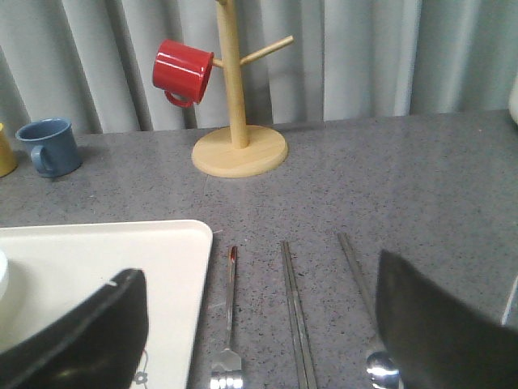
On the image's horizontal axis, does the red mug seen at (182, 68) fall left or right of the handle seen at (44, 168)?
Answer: right
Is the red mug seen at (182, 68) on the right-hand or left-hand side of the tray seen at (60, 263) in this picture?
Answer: right
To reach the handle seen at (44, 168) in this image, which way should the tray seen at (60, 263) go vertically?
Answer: up
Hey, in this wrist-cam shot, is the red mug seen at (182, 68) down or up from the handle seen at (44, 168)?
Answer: up
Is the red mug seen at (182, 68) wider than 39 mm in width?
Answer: yes
